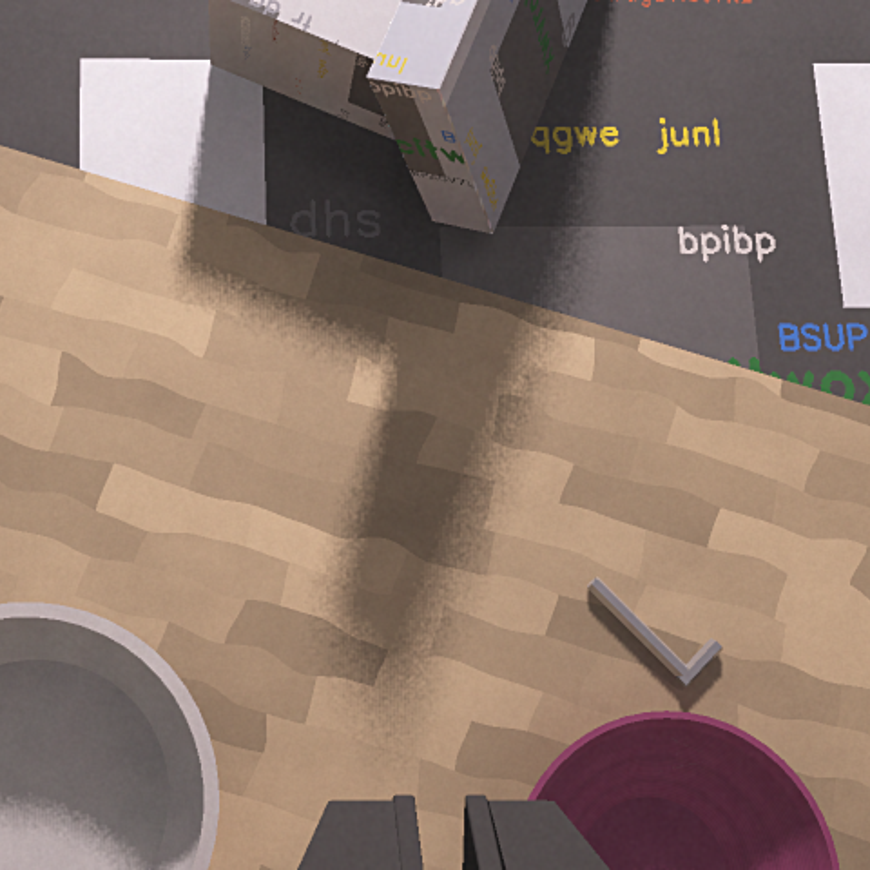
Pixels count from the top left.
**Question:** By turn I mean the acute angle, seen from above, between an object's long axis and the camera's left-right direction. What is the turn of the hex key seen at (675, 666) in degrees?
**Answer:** ~45 degrees

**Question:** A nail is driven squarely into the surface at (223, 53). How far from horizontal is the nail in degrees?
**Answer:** ~0 degrees

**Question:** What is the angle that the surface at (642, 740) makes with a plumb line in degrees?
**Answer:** ~45 degrees

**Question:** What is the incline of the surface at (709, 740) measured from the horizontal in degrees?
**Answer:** ~48 degrees

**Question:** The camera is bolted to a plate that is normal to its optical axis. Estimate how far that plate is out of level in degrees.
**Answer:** ~16 degrees

